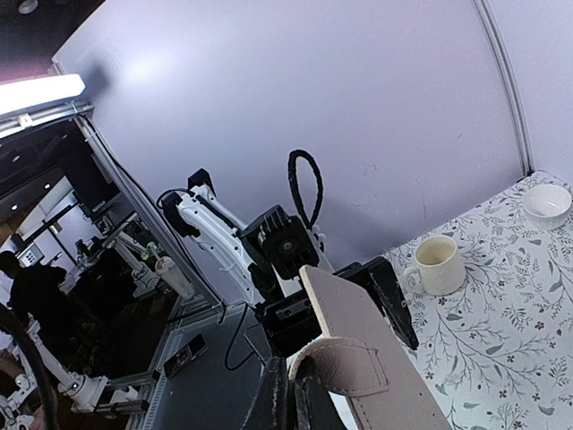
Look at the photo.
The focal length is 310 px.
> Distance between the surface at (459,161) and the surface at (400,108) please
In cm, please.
22.4 cm
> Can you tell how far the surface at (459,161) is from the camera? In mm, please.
716 mm
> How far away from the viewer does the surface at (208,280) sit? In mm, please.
890 mm
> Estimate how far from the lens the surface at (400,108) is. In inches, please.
26.3 in
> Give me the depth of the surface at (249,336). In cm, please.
23.7 cm
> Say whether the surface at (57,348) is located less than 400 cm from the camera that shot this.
Yes
